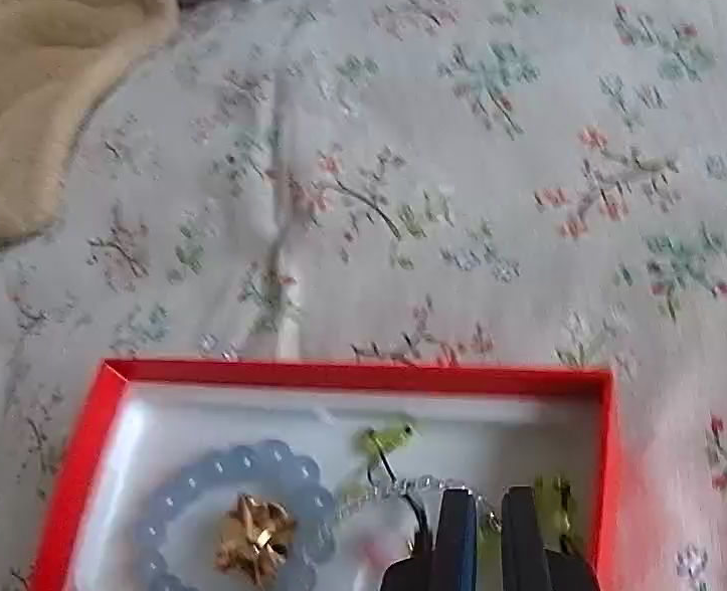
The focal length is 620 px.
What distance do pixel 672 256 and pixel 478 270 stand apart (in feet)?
0.248

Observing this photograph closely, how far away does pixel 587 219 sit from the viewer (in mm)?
234

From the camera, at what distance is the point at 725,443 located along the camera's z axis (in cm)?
16.4

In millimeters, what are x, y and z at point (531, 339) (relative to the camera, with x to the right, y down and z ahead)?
(59, 15, 214)

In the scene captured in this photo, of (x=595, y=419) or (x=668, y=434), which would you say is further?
(x=668, y=434)

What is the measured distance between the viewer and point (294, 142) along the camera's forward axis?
304mm

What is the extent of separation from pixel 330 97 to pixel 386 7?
0.073 meters

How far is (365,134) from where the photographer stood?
0.291 m

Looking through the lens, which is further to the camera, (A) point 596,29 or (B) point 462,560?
(A) point 596,29

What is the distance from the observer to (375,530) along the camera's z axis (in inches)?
6.33

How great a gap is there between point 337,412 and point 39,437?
0.209 metres

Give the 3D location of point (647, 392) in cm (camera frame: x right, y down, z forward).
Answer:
(9.2, 3.1, 18.6)

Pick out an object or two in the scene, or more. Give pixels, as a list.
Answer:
- clear bead chain [384, 490]

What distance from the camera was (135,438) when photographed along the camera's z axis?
8.58 inches

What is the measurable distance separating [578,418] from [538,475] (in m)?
0.018

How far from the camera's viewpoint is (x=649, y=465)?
173 mm

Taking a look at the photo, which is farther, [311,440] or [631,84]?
[631,84]

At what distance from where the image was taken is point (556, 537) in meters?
0.133
